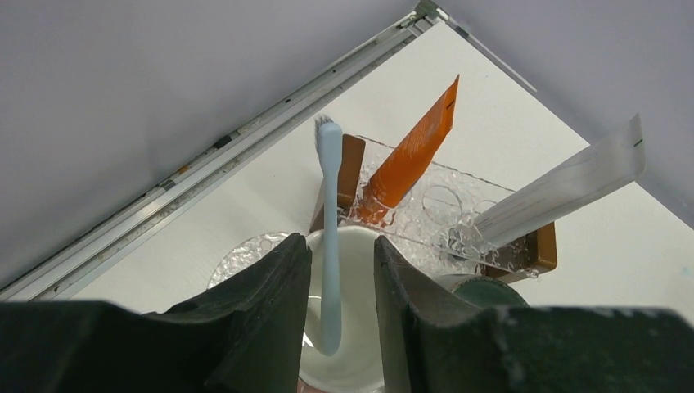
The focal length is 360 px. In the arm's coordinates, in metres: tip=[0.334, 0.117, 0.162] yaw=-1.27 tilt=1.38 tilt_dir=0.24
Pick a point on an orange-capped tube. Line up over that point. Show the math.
Orange-capped tube: at (401, 171)
Going straight down, the gripper lands at: (324, 263)
Error right in the image ≈ 0.053 m
Error up in the image ≈ 0.072 m
Image right, in the arm's axes = (cos(yaw), sin(yaw)) = (cos(-1.27), sin(-1.27)) = (0.296, -0.955)
Image up, in the arm's axes = (-sin(yaw), cos(yaw)) = (0.955, 0.296)
Move = error right × image right + error up × image up = 0.053 × (0.296, -0.955) + 0.072 × (0.955, 0.296) = (0.084, -0.029) m
New position = tip + move = (0.334, 0.117) + (0.084, -0.029) = (0.418, 0.088) m
Distance to move = √(0.084² + (-0.029)²) = 0.089 m
Lined up before moving (within 0.02 m)? 0.089 ≥ 0.02, so no
